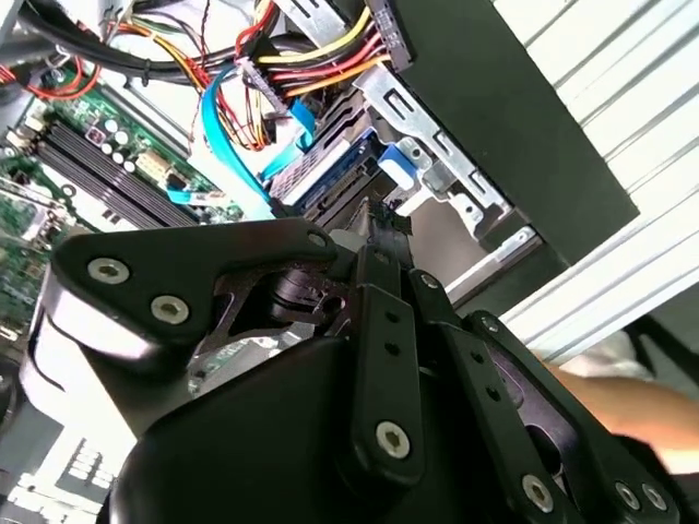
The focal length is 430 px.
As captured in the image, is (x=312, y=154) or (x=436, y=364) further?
(x=312, y=154)

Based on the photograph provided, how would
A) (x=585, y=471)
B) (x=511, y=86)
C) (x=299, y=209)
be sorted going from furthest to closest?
1. (x=299, y=209)
2. (x=511, y=86)
3. (x=585, y=471)

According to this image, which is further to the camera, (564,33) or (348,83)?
(564,33)

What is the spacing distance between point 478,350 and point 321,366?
0.038 meters

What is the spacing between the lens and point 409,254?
0.476 feet

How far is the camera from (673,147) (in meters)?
0.343

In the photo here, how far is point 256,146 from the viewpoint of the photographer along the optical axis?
0.279m

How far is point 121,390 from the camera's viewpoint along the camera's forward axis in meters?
0.066

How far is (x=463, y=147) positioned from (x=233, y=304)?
11.0cm

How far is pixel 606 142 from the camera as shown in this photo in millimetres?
341

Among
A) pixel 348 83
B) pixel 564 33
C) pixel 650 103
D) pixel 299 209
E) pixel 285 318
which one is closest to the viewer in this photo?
pixel 285 318

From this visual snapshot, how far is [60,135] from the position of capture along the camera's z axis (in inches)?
11.82

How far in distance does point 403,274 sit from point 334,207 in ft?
0.237

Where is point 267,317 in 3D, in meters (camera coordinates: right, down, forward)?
(-0.021, 0.015, 0.111)

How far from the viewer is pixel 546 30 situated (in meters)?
0.299

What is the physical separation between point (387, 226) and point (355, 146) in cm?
5.1

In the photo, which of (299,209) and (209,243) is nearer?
(209,243)

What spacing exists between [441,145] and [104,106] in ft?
0.830

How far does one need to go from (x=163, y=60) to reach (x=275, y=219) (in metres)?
0.196

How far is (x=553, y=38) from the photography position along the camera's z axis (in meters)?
0.302

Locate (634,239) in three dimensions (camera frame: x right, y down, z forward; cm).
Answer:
(25.7, -1.8, 38.5)

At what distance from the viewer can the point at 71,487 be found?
13.96 inches

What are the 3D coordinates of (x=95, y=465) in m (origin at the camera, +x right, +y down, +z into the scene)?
(-0.221, 0.181, 0.375)
